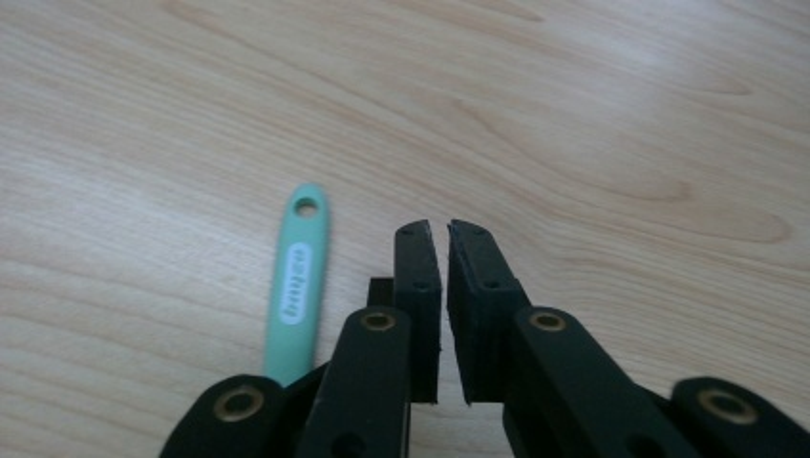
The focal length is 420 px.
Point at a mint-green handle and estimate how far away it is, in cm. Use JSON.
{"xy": [293, 313], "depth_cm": 12.1}
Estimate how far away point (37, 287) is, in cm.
11.9
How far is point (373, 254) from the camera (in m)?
0.14
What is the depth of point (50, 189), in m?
0.13
